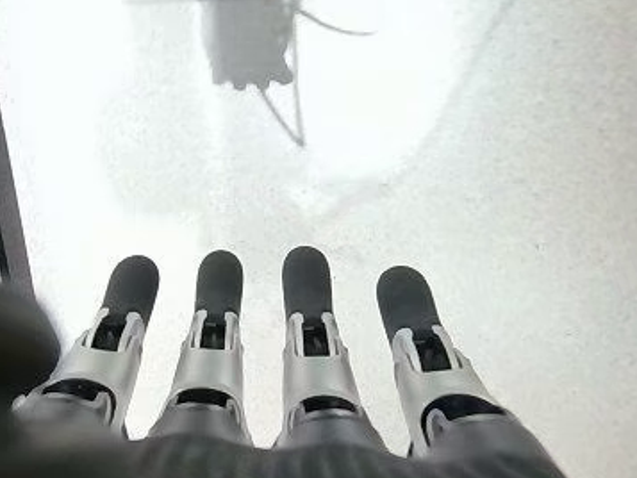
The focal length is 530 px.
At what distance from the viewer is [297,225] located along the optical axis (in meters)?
0.57

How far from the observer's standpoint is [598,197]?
1.797ft

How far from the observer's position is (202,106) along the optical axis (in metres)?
0.53

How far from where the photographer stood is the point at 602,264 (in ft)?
1.85

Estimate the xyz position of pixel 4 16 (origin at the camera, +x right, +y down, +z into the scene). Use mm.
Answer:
(-313, -225, 500)

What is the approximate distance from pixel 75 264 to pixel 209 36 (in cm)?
29.3

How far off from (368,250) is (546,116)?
0.644ft

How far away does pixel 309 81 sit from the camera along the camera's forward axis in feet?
1.72

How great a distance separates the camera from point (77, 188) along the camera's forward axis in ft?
1.82

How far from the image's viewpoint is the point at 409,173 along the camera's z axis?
21.60 inches

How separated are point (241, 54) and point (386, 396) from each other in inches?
15.92

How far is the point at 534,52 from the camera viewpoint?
1.690 feet

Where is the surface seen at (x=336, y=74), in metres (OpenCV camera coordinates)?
(0.014, -0.154, 0.522)

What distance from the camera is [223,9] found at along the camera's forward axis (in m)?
0.50

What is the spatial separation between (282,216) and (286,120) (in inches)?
3.86

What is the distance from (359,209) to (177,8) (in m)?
0.26

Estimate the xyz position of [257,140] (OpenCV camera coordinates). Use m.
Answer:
(-0.062, -0.100, 0.540)

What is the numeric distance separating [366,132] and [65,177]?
0.32 m
